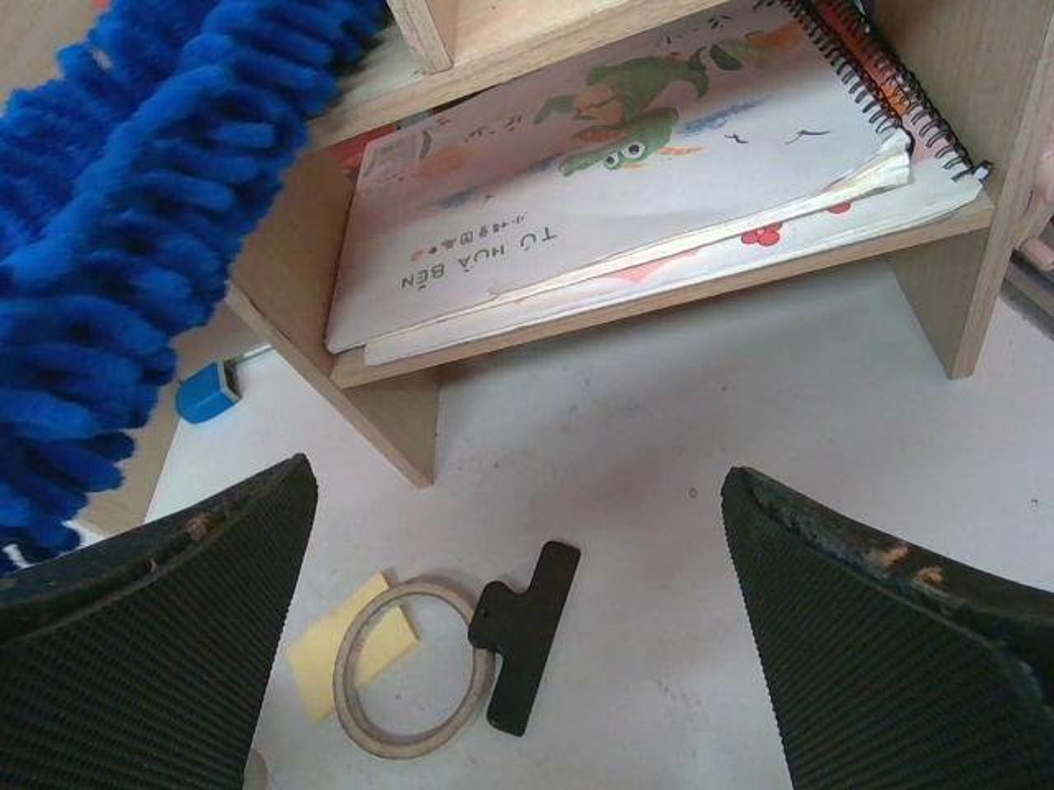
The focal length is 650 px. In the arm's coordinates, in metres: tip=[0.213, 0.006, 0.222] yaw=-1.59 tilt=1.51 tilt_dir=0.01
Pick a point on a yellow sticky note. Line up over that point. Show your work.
Yellow sticky note: at (313, 654)
Where the gripper would land: (674, 691)
Error right in the image ≈ -0.212 m
Error up in the image ≈ 0.032 m
Image right, in the arm's axes = (cos(yaw), sin(yaw)) = (cos(-1.59), sin(-1.59)) = (-0.019, -1.000)
Image up, in the arm's axes = (-sin(yaw), cos(yaw)) = (1.000, -0.019)
Move = error right * image right + error up * image up = -0.212 * (-0.019, -1.000) + 0.032 * (1.000, -0.019) = (0.036, 0.211) m
New position = tip + move = (0.213, 0.006) + (0.036, 0.211) = (0.249, 0.217) m
Distance to move = sqrt(0.036^2 + 0.211^2) = 0.214 m
Lined up to begin with (within 0.02 m)? 0.214 >= 0.02, so no
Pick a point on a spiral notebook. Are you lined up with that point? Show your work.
Spiral notebook: at (712, 127)
Where the gripper would land: (674, 691)
Error right in the image ≈ 0.070 m
Error up in the image ≈ 0.225 m
Image right, in the arm's axes = (cos(yaw), sin(yaw)) = (cos(-1.59), sin(-1.59)) = (-0.019, -1.000)
Image up, in the arm's axes = (-sin(yaw), cos(yaw)) = (1.000, -0.019)
Move = error right * image right + error up * image up = 0.070 * (-0.019, -1.000) + 0.225 * (1.000, -0.019) = (0.224, -0.074) m
New position = tip + move = (0.213, 0.006) + (0.224, -0.074) = (0.437, -0.068) m
Distance to move = sqrt(0.224^2 + (-0.074)^2) = 0.236 m
Lined up (within 0.02 m)? 0.236 >= 0.02, so no
